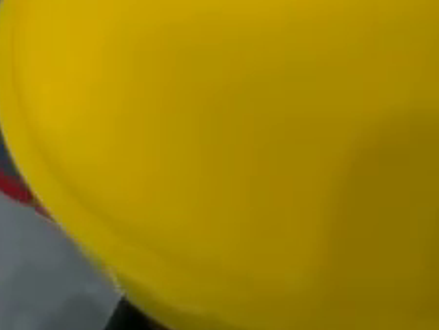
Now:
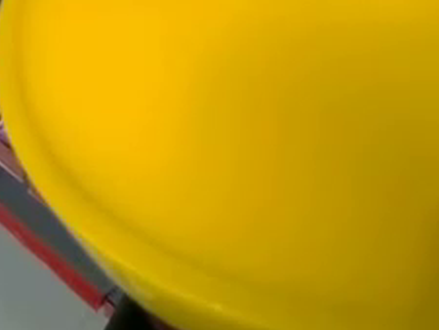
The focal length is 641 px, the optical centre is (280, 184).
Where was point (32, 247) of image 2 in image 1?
out of view
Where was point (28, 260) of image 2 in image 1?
out of view
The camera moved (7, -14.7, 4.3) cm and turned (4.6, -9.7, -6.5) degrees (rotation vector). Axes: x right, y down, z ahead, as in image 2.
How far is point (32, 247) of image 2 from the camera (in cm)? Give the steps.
Same point in image 1: out of view, so can't triangulate
Depth ≈ 130.1 cm
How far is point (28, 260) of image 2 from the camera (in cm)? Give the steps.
Same point in image 1: out of view, so can't triangulate
Depth ≈ 132.8 cm
